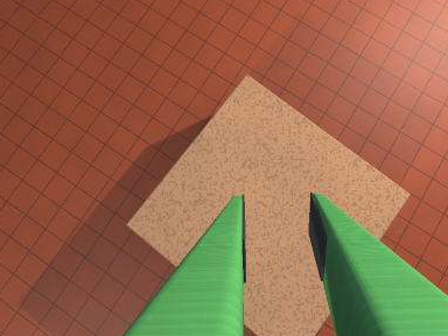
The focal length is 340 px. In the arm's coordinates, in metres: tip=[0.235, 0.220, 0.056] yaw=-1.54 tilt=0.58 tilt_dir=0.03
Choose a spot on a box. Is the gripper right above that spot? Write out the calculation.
Box: pixel (277, 207)
Where the gripper would land: (262, 200)
Gap right in the picture ≈ 0.011 m
Gap up in the picture ≈ -0.005 m
Picture right, in the arm's axes = (cos(yaw), sin(yaw)) = (cos(-1.54), sin(-1.54)) = (0.031, -1.000)
Picture up, in the arm's axes = (-sin(yaw), cos(yaw)) = (1.000, 0.031)
Move = gap right × picture right + gap up × picture up = 0.011 × (0.031, -1.000) + (-0.005) × (1.000, 0.031) = (-0.005, -0.011) m
Target = tip + move = (0.235, 0.220) + (-0.005, -0.011) = (0.230, 0.209) m
Distance to move = √((-0.005)² + (-0.011)²) = 0.012 m
Lined up (within 0.02 m)? 0.012 < 0.02, so yes
